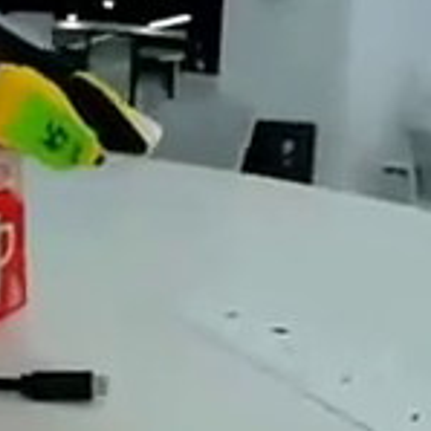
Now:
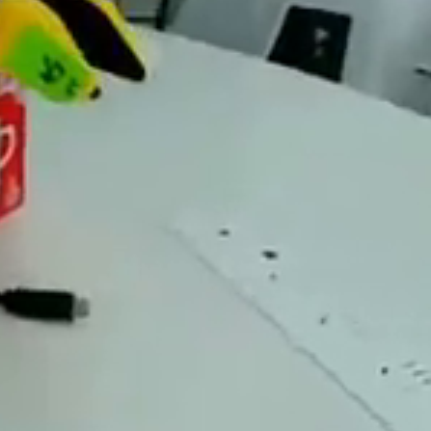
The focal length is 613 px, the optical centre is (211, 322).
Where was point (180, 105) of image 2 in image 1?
[168, 209]
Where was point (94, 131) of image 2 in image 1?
[88, 236]
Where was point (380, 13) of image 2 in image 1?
[343, 115]
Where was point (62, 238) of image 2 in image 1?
[68, 333]
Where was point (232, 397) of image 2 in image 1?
out of view
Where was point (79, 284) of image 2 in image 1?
[94, 368]
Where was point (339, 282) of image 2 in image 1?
[352, 347]
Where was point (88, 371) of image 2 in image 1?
out of view
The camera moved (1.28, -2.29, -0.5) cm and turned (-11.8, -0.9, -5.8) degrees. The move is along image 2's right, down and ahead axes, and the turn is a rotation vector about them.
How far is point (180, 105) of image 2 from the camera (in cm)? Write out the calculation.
In image 1: (168, 209)
Lens distortion: too large to triangulate
Depth by eye ≈ 64.4 cm
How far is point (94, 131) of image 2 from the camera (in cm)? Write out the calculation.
In image 1: (88, 236)
Lens distortion: too large to triangulate
Depth by eye ≈ 49.9 cm
